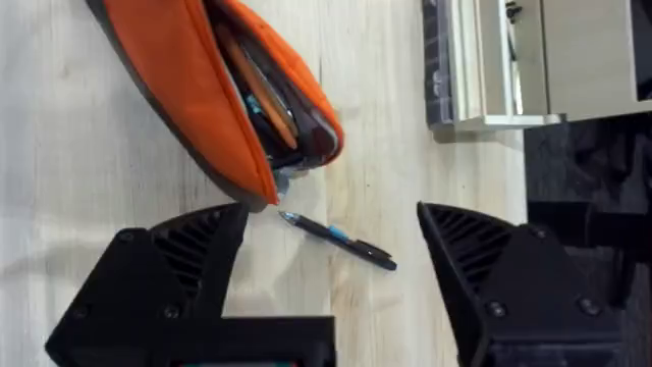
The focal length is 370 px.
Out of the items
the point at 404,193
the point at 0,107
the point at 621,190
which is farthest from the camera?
the point at 621,190

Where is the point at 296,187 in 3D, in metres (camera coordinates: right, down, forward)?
(-0.032, 0.009, 0.361)

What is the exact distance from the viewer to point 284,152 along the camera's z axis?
1.066ft

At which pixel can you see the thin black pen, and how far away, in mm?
(336, 242), 376 mm

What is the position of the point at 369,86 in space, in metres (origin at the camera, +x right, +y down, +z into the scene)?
(0.042, -0.099, 0.404)

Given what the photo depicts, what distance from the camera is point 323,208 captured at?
1.223 feet

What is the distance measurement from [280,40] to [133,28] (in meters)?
0.099

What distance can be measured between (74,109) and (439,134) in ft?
1.202

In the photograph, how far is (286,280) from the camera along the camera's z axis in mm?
352

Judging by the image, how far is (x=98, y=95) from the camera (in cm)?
28.6

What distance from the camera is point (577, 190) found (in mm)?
2047

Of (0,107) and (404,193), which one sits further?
(404,193)

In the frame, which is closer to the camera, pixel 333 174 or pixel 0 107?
pixel 0 107

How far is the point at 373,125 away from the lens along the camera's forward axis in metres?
0.405

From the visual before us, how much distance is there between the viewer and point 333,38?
386 mm

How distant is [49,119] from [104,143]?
38 millimetres

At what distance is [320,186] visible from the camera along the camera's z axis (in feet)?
1.222

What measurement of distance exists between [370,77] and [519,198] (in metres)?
0.279
